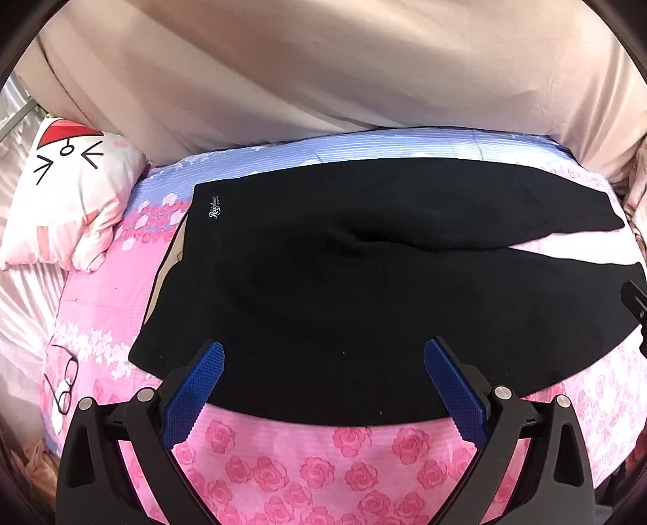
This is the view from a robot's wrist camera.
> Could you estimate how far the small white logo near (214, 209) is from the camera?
36.0 centimeters
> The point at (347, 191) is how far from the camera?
34.1 centimeters
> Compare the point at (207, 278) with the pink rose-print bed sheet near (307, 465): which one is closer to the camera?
the pink rose-print bed sheet near (307, 465)
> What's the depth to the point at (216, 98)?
32.6 centimeters
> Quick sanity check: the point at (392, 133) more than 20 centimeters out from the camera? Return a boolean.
true
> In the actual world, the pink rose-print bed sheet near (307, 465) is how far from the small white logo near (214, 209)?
36.6 centimeters
